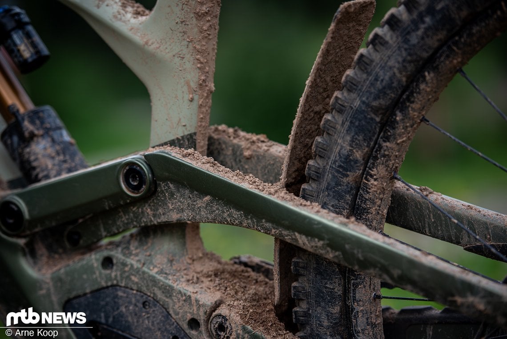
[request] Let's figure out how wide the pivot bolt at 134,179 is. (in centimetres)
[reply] 2.0
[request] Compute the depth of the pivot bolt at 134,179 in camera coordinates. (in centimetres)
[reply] 51.4
